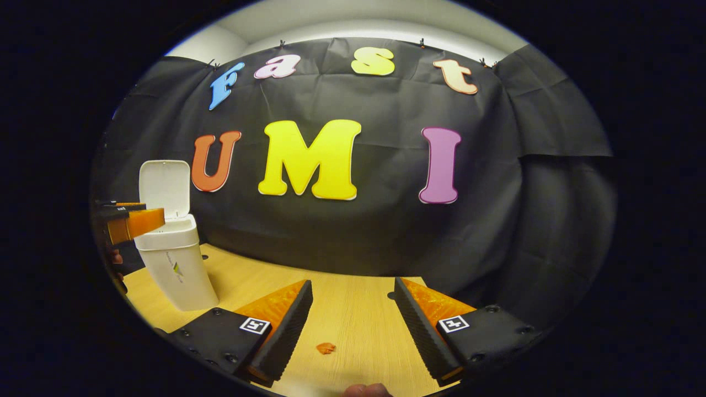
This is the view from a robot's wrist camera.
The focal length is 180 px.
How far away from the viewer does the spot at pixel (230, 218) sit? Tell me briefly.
Depth: 59.8 cm.
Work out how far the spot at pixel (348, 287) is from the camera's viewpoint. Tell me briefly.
Approximately 56.8 cm.
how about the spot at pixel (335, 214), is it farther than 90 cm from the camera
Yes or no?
no
